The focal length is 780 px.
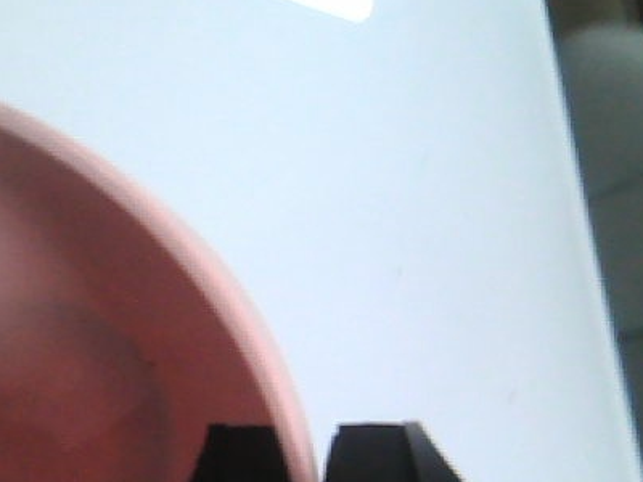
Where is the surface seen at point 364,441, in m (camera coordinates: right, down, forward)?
(0.006, 0.027, 0.105)

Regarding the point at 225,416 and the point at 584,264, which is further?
the point at 584,264

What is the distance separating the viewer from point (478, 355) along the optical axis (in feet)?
1.587

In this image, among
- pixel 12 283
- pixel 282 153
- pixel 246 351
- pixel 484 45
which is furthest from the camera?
pixel 484 45

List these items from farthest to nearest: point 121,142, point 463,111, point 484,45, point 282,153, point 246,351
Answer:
point 484,45, point 463,111, point 282,153, point 121,142, point 246,351

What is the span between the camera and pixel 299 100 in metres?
0.491

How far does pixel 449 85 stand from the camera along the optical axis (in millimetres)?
579

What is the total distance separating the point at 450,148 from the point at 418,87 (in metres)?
0.049

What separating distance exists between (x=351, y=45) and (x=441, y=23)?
0.103 metres

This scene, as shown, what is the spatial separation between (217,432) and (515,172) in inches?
19.90

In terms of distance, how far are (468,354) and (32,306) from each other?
365mm

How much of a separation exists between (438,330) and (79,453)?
1.123 feet

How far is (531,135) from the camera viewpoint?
60.8cm

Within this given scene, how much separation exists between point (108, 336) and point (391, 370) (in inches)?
12.11

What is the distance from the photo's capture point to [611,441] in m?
0.517

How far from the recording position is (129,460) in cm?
15.3

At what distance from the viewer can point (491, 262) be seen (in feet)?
1.723

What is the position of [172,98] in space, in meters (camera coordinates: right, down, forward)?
(-0.083, -0.079, 0.439)

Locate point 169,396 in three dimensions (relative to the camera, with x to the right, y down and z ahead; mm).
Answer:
(-30, 30, 152)

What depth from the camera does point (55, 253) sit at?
144 millimetres

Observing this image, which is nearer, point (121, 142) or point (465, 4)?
point (121, 142)

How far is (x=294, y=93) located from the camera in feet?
1.612

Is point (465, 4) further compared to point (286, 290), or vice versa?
point (465, 4)
